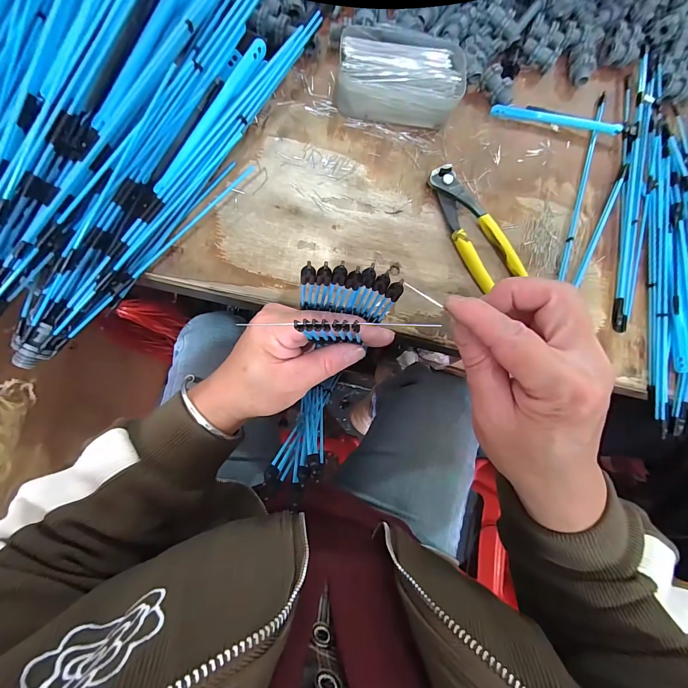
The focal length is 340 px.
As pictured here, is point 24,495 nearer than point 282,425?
Yes

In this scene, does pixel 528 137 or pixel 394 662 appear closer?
pixel 394 662

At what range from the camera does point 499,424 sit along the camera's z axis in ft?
0.56

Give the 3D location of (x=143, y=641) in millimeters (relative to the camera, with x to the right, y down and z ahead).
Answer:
(-84, 124, 141)

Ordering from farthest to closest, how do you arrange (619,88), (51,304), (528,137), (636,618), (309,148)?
(619,88), (528,137), (309,148), (51,304), (636,618)

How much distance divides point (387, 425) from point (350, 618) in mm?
321

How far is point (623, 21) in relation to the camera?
0.39 m

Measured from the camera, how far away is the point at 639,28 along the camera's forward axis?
1.291 ft

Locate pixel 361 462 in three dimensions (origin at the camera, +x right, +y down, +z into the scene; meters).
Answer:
(0.025, 0.167, 0.475)

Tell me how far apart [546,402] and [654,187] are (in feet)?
1.23

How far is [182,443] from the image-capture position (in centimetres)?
24.1

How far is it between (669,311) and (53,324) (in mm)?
552

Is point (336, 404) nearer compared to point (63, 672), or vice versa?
point (63, 672)

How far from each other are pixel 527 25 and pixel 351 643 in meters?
0.58

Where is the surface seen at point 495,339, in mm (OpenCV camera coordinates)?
(74, -2, 165)

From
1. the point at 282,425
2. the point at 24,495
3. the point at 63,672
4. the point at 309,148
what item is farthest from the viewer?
the point at 282,425

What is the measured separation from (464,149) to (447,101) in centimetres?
4.8

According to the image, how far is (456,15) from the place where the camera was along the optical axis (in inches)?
14.01

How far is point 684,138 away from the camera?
0.37 m

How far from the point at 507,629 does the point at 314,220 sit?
32.5 cm

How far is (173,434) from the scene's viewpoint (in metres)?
0.24

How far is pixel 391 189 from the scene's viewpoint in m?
0.33

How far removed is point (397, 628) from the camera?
6.45 inches
